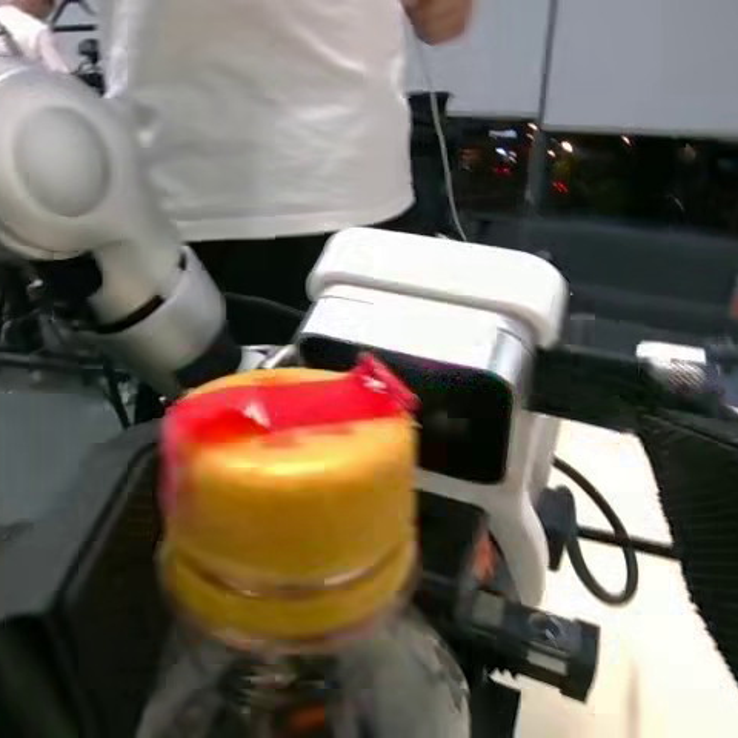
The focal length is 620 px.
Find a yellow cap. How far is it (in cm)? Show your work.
Position in the image: (289, 545)
Edge pixels: (280, 430), (304, 638)
Span in pixels = sqrt((304 - 280)^2 + (638 - 430)^2) = 209 px
True span ≈ 2.4 cm
Distance from the camera = focal length * true span / span in pixels = 620 * 2.4 / 209 = 7.1 cm
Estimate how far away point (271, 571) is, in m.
0.069
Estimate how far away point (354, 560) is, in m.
0.071
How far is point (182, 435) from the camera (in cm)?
7.2
